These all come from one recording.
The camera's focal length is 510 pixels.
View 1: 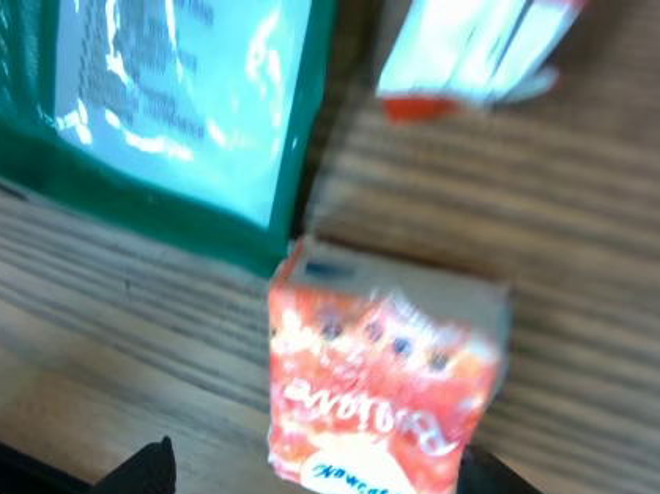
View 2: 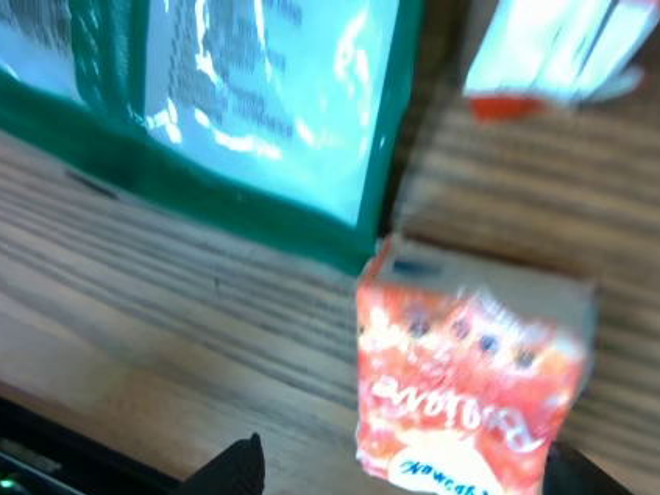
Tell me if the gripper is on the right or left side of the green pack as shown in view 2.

Right.

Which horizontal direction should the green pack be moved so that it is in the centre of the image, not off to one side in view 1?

Right.

